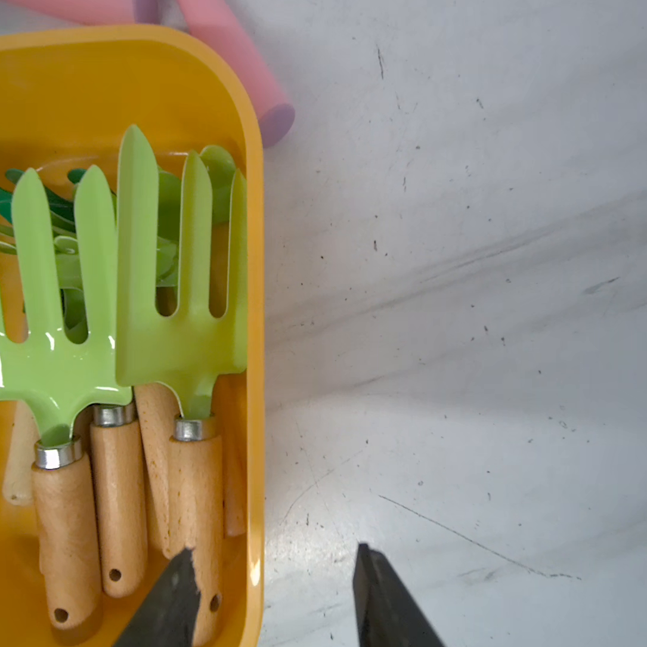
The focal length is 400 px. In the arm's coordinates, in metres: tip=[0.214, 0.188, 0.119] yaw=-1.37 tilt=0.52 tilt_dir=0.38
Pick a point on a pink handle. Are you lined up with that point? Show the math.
Pink handle: pixel (211, 21)
Going straight down, the gripper lands at: (305, 463)
Error right in the picture ~ -0.045 m
Error up in the picture ~ 0.202 m
Picture right, in the arm's axes = (cos(yaw), sin(yaw)) = (cos(-1.37), sin(-1.37)) = (0.199, -0.980)
Picture up, in the arm's axes = (-sin(yaw), cos(yaw)) = (0.980, 0.199)
Move = error right * picture right + error up * picture up = -0.045 * (0.199, -0.980) + 0.202 * (0.980, 0.199) = (0.189, 0.084) m
Goal = tip + move = (0.214, 0.188) + (0.189, 0.084) = (0.403, 0.272) m
Distance to move = sqrt(0.189**2 + 0.084**2) = 0.207 m
Lined up (within 0.02 m)? 0.207 >= 0.02, so no
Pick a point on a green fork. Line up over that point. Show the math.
Green fork: pixel (180, 349)
Going straight down, the gripper lands at: (305, 463)
Error right in the picture ~ -0.049 m
Error up in the picture ~ 0.053 m
Picture right, in the arm's axes = (cos(yaw), sin(yaw)) = (cos(-1.37), sin(-1.37)) = (0.199, -0.980)
Picture up, in the arm's axes = (-sin(yaw), cos(yaw)) = (0.980, 0.199)
Move = error right * picture right + error up * picture up = -0.049 * (0.199, -0.980) + 0.053 * (0.980, 0.199) = (0.042, 0.059) m
Goal = tip + move = (0.214, 0.188) + (0.042, 0.059) = (0.256, 0.247) m
Distance to move = sqrt(0.042**2 + 0.059**2) = 0.072 m
Lined up before the move (within 0.02 m)? 0.072 >= 0.02, so no
